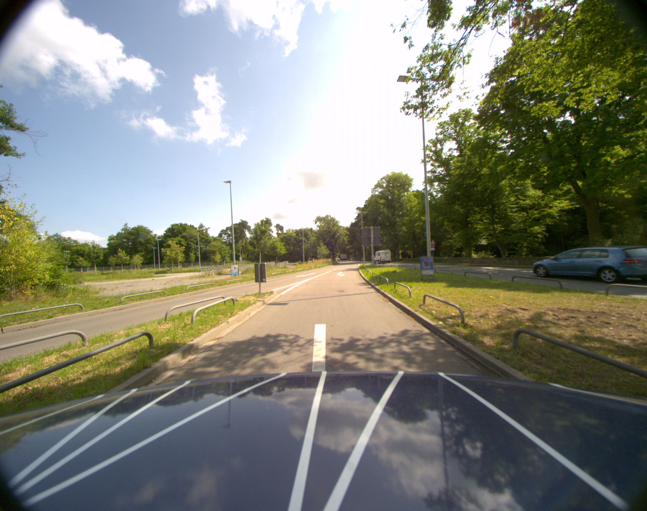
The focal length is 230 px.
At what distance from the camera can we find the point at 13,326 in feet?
21.9

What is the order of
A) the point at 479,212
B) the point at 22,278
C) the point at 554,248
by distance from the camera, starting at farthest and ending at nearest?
the point at 554,248, the point at 479,212, the point at 22,278

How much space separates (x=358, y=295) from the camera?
9.73m

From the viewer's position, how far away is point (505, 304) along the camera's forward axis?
20.3 ft

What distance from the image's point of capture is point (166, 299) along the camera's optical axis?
10.6 m

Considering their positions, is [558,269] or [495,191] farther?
[495,191]

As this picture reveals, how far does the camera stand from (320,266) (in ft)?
127

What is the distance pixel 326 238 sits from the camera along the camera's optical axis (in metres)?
60.7

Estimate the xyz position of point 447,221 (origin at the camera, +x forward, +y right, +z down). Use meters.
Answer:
(32.75, 17.68, -5.21)

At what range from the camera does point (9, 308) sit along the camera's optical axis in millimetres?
9641

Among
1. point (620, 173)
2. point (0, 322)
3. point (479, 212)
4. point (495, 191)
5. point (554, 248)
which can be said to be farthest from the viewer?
point (554, 248)

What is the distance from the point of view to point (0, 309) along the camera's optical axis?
366 inches

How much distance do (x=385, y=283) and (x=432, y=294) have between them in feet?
12.4

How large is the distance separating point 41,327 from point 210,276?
17.2m

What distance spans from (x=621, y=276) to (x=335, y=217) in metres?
58.7

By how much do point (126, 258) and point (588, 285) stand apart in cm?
7900

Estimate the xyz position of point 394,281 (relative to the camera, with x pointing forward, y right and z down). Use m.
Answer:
(12.23, 3.73, 1.26)

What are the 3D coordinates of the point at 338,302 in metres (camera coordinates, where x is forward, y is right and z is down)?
(8.37, 0.50, 1.63)

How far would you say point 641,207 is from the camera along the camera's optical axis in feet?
78.8

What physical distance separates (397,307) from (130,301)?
454 inches

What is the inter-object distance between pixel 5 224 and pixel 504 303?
74.2 feet

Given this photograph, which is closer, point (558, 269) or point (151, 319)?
point (151, 319)
